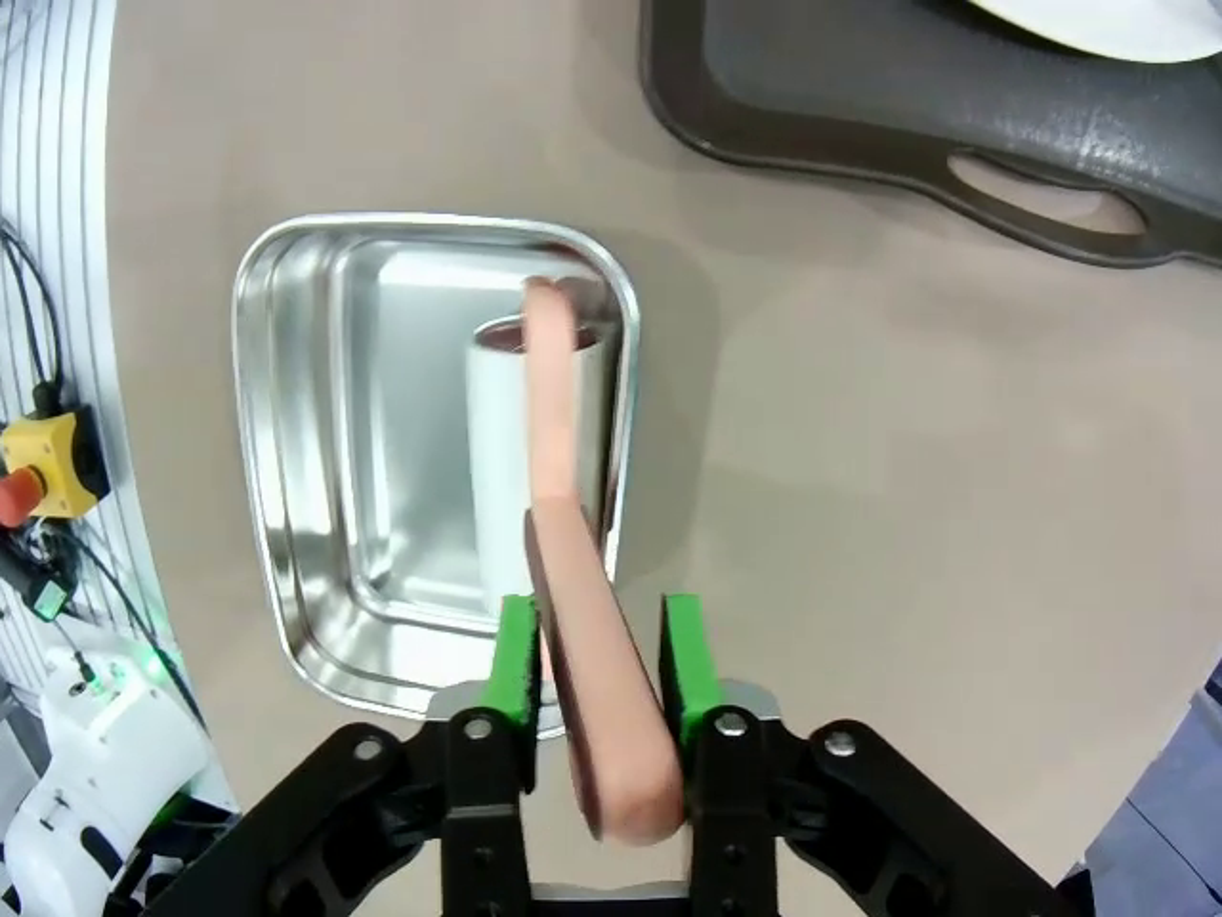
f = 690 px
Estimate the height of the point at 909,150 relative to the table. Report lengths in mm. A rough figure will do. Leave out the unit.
16
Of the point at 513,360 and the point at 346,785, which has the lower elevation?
point at 513,360
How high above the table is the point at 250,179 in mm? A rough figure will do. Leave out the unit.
0
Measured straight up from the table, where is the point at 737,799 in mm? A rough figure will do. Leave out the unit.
177
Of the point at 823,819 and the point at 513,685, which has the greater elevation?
point at 823,819
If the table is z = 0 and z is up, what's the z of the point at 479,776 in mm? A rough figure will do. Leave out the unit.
176
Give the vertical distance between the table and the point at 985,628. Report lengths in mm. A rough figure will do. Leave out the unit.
0
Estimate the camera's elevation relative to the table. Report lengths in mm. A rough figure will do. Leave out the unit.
240
